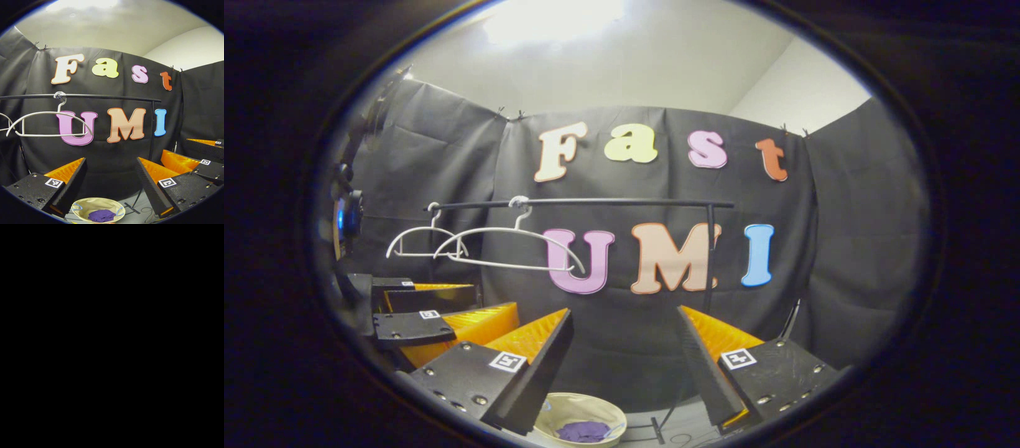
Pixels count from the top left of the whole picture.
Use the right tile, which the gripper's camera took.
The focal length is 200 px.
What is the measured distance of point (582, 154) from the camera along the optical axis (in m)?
0.86

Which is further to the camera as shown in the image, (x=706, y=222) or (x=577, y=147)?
(x=577, y=147)

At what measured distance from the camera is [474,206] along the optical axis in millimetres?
462

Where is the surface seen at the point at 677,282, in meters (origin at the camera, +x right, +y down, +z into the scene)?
(0.211, 0.241, 0.740)

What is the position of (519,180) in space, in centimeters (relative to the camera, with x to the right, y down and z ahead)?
(-51.8, -27.3, 86.6)

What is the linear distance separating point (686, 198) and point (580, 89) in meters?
1.48

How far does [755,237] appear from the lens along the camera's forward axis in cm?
72.8

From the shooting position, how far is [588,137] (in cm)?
88.1

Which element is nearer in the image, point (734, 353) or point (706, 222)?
point (734, 353)

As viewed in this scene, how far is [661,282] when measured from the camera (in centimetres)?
75.1

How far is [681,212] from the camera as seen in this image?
2.527 ft

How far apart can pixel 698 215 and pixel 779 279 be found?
0.54 metres

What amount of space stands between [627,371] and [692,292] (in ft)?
1.77

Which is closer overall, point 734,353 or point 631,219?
point 734,353

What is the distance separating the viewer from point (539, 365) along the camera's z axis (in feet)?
0.21

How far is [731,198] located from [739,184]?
0.09m

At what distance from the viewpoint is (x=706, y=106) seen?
1603 mm

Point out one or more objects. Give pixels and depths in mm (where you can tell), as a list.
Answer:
- hangers (511, 264)
- hamper (578, 404)
- rail (589, 202): 459 mm
